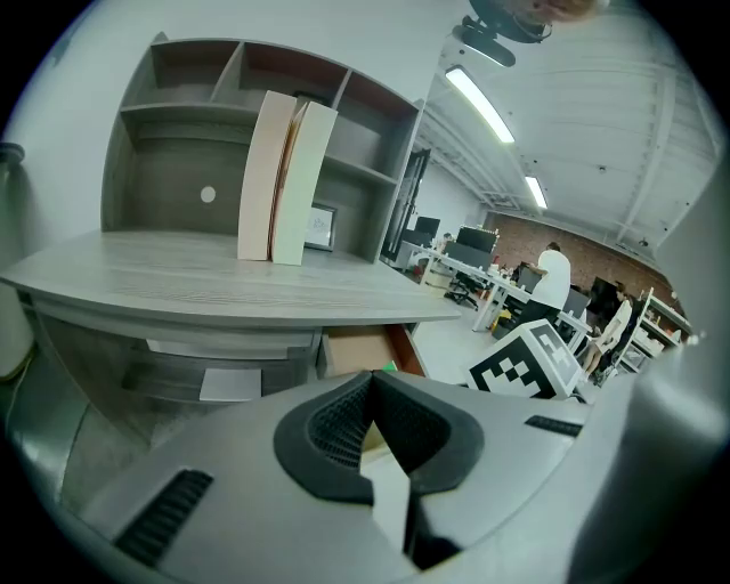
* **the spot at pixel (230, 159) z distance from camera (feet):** 1
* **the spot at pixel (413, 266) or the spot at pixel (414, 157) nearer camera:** spot at pixel (414, 157)
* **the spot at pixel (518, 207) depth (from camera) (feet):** 11
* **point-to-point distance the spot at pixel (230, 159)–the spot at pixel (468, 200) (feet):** 16
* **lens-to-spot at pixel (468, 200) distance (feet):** 12
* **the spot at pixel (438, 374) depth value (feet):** 4
